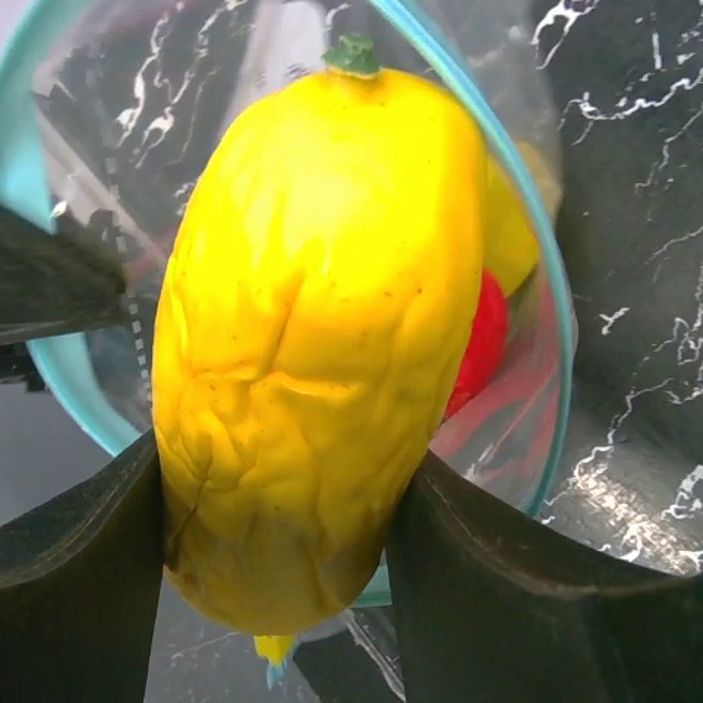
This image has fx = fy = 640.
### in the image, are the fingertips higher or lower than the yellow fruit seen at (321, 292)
lower

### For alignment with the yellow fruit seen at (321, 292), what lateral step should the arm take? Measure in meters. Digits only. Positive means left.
-0.006

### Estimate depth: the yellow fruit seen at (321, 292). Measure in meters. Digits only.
0.081

